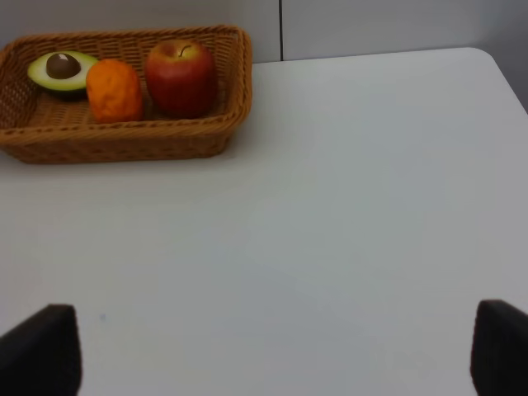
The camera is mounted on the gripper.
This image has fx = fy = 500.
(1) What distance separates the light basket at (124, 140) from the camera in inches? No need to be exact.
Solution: approximately 20 inches
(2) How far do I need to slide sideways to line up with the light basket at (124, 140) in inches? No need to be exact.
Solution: 6 inches to the left
